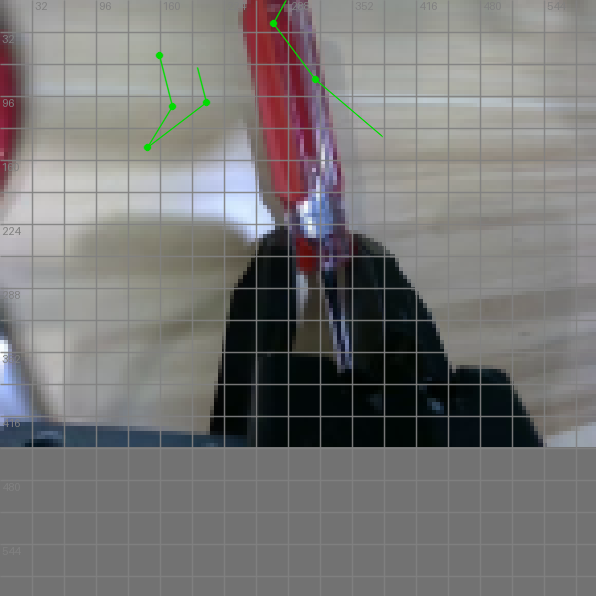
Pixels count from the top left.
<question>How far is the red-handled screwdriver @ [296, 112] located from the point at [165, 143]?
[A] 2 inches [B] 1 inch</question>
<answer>[A] 2 inches</answer>
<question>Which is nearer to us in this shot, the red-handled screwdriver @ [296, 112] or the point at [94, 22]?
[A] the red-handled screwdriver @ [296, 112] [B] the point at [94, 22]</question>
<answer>[A] the red-handled screwdriver @ [296, 112]</answer>
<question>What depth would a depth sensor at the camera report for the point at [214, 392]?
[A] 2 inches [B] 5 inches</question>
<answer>[B] 5 inches</answer>
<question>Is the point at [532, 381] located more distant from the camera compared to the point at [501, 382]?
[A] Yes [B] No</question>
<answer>[A] Yes</answer>
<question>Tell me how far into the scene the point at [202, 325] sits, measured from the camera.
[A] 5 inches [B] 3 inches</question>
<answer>[A] 5 inches</answer>
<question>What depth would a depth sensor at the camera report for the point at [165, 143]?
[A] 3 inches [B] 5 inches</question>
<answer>[B] 5 inches</answer>
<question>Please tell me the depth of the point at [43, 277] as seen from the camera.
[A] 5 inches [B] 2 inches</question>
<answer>[A] 5 inches</answer>
